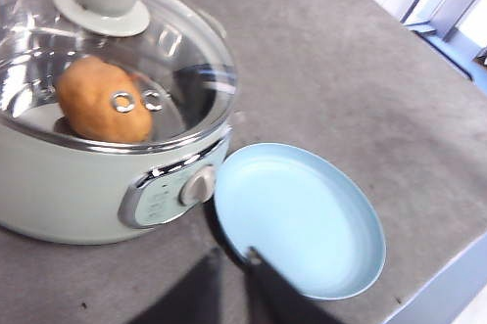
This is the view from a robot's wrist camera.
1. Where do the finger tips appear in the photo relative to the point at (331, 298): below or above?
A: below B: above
B
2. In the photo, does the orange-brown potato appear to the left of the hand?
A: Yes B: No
A
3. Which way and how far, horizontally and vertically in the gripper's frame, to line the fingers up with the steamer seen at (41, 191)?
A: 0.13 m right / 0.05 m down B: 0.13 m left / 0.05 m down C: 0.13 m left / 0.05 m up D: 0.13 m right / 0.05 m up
B
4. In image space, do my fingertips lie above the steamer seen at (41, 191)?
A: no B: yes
A
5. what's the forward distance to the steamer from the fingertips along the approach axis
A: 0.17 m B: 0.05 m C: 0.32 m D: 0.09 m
A
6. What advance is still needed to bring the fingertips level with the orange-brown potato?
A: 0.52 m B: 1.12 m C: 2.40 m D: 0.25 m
D
